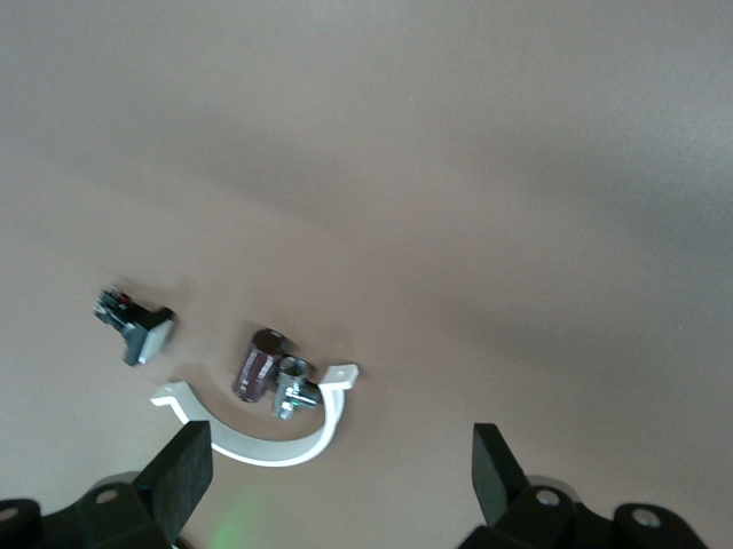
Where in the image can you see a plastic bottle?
No plastic bottle in this image
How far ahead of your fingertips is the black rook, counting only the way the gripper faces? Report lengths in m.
Not in frame
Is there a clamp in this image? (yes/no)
Yes
